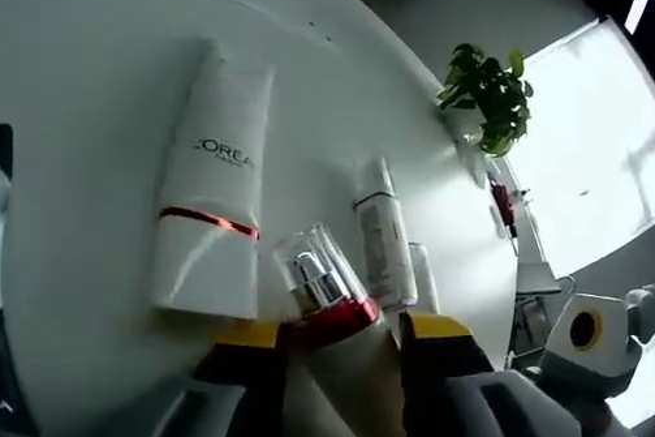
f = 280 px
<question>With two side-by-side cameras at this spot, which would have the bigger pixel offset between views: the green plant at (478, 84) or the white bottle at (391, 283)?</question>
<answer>the white bottle</answer>
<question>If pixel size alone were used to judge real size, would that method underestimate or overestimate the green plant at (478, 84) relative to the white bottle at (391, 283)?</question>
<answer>underestimate</answer>
